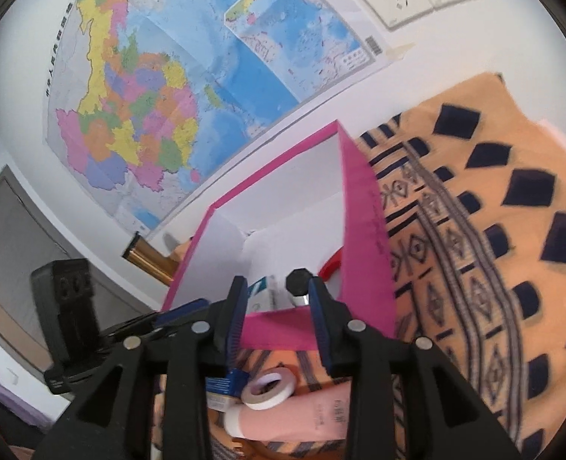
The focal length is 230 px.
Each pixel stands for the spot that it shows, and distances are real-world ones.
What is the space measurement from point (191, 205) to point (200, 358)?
533 mm

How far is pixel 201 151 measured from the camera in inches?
16.54

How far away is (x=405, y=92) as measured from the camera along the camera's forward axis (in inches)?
10.04

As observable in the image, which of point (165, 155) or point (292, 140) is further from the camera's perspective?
point (165, 155)

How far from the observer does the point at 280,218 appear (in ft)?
1.381

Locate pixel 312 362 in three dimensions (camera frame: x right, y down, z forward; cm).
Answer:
(3.1, 13.8, 21.0)

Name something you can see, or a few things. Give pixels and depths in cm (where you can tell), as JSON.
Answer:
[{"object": "pink tube", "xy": [301, 414], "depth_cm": 15.1}, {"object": "black cap", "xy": [297, 282]}]

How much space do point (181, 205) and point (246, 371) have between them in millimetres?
443

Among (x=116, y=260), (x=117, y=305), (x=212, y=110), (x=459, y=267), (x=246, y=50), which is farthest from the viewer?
(x=117, y=305)

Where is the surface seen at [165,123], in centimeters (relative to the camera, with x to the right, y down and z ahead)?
(-23.2, -21.1, 38.3)

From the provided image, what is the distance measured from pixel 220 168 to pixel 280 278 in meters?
0.251

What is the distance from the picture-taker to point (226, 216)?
1.486 feet

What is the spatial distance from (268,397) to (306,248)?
0.210 metres

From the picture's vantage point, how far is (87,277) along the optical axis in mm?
152

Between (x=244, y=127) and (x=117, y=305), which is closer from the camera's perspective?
(x=244, y=127)

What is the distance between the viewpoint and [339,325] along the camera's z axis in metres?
0.077

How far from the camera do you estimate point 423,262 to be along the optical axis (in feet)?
0.652

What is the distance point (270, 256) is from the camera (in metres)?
0.388
